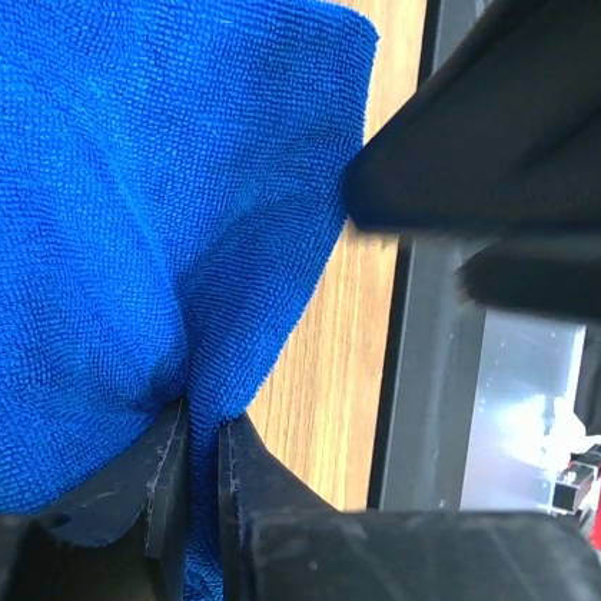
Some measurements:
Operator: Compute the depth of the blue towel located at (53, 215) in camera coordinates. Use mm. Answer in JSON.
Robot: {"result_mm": 103}
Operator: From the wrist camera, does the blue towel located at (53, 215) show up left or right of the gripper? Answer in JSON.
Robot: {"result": "left"}
